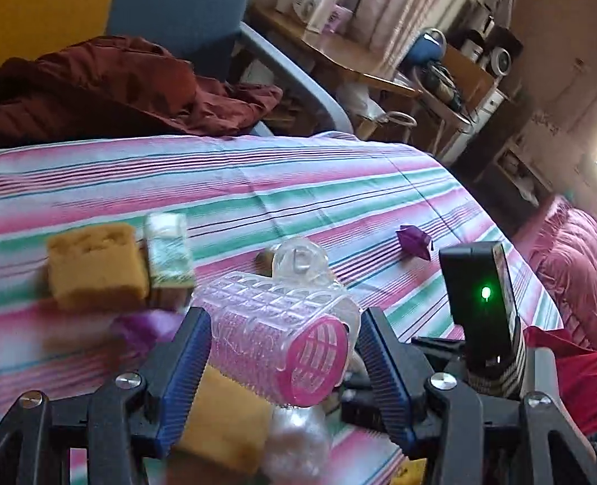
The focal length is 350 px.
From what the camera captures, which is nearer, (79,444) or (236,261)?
(79,444)

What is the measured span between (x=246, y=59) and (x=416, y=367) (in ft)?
4.282

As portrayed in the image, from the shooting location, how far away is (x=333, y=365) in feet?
0.398

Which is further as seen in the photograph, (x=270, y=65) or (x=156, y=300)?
(x=270, y=65)

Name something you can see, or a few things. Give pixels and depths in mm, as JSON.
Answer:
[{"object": "dark red garment", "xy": [68, 95], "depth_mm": 324}]

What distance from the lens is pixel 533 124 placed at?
2.189 metres

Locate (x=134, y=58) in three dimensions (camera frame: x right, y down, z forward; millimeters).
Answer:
(-223, -250, 386)

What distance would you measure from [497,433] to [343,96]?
113.5cm

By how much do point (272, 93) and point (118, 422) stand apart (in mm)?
631

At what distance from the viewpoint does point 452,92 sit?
1.573 meters

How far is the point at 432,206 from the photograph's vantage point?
56.8 centimetres

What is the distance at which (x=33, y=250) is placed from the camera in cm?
20.5

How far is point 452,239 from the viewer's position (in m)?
0.524

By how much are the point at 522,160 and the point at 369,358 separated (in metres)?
2.887

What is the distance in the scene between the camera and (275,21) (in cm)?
95.6

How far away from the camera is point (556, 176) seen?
2.126 metres

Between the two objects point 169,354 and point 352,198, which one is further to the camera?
point 352,198

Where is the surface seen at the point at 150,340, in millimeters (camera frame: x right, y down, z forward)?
(-87, 59, 186)
